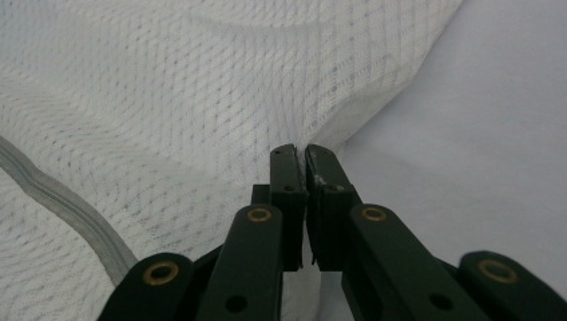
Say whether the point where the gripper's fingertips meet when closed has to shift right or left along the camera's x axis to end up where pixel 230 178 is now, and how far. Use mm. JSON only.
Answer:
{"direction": "left", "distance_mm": 32}

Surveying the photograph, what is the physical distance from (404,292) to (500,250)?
0.258 ft

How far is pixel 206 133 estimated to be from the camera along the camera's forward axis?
14.1cm

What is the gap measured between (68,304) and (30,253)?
4.3cm

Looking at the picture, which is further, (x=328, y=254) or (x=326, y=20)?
(x=326, y=20)

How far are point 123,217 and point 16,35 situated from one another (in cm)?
16.4

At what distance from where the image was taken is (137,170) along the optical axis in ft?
0.471

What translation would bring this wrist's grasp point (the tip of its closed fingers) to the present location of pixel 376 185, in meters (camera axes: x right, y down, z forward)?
(0.029, 0.002, 0.006)

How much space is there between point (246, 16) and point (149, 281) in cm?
13.9

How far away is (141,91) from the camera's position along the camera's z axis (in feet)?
0.540

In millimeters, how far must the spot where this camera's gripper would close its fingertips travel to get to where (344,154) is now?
20

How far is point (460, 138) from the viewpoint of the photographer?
0.116 meters

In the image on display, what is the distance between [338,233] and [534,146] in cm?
9.0

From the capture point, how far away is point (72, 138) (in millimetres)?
164

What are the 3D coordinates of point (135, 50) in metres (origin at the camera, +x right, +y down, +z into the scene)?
(-0.085, -0.064, 0.167)

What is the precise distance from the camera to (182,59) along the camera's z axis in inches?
6.31

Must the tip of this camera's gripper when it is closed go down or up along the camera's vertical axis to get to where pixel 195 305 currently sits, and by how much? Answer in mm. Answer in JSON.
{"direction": "down", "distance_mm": 21}

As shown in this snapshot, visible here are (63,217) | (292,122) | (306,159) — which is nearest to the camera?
(306,159)

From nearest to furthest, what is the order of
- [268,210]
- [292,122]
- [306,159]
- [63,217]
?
[268,210], [306,159], [292,122], [63,217]

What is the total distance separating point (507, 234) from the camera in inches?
4.08

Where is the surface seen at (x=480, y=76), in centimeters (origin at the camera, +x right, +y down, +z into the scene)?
(8.3, -3.5, 12.1)

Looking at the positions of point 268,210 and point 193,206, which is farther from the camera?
point 193,206

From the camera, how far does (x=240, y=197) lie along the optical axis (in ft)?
0.405

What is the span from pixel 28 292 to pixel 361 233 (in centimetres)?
14.7

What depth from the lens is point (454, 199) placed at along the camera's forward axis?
0.362 feet

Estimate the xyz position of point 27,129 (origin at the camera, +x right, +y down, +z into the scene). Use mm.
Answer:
(-151, -19, 170)
